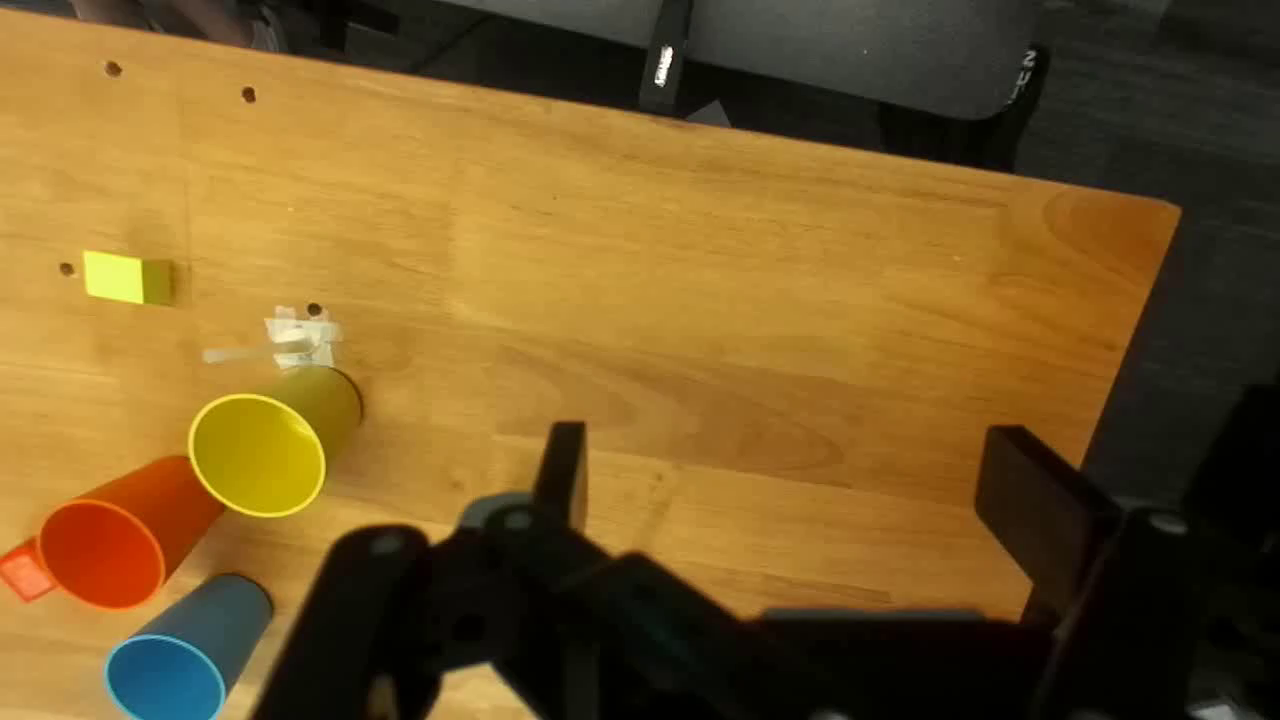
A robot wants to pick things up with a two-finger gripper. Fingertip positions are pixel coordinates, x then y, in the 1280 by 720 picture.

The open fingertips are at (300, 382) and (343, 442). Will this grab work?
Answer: No

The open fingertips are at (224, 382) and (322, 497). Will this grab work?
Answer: Yes

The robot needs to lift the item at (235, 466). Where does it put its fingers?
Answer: [[225, 381], [335, 489]]

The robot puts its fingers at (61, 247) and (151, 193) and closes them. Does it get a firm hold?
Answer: No

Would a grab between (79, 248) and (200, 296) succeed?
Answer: Yes

